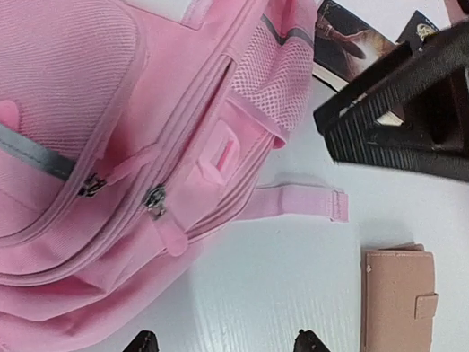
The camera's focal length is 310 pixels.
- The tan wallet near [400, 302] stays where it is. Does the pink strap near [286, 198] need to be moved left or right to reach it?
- Right.
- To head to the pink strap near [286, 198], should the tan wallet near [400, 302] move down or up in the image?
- Up.
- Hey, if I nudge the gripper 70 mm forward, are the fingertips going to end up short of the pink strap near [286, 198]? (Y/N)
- Y.
